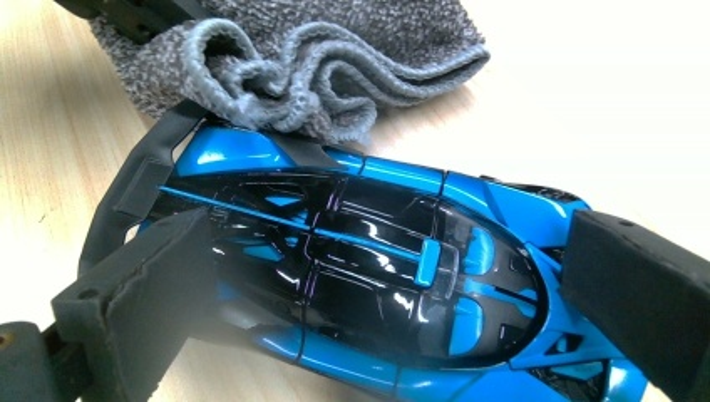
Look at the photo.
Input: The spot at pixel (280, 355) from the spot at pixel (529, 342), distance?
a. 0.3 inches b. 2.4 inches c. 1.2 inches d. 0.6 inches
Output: b
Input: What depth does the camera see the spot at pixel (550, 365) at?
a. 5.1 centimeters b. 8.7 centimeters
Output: b
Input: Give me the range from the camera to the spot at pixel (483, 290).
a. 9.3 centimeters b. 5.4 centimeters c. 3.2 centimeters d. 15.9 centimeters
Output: a
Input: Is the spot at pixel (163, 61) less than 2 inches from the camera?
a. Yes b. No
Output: b
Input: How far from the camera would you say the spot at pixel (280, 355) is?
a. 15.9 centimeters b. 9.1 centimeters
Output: b
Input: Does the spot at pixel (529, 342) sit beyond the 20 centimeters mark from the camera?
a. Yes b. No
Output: b
